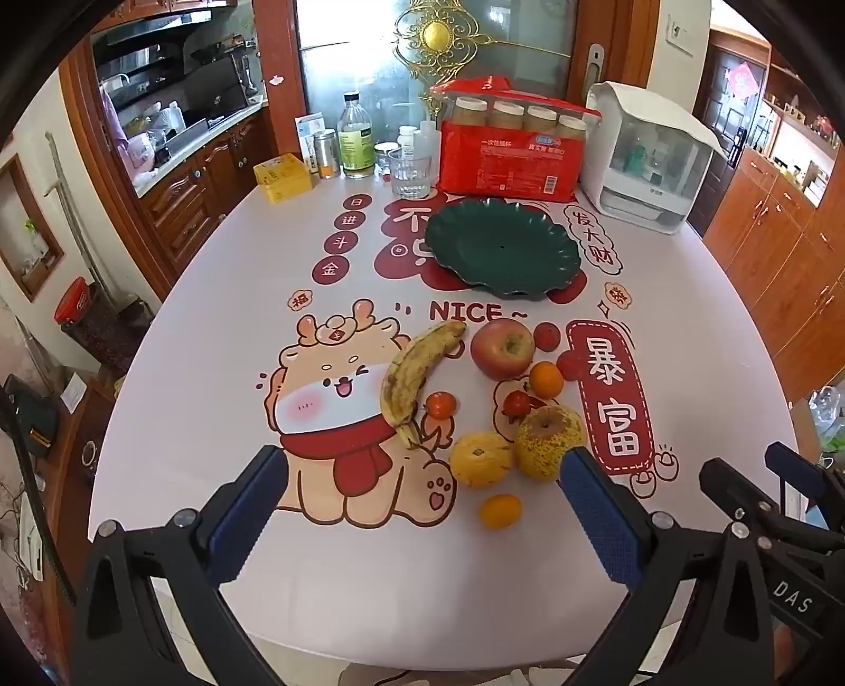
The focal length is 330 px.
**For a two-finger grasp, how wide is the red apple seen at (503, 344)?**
2.4 inches.

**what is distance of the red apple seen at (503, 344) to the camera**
11.9 inches.

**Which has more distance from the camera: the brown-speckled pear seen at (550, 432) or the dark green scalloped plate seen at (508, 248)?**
The dark green scalloped plate.

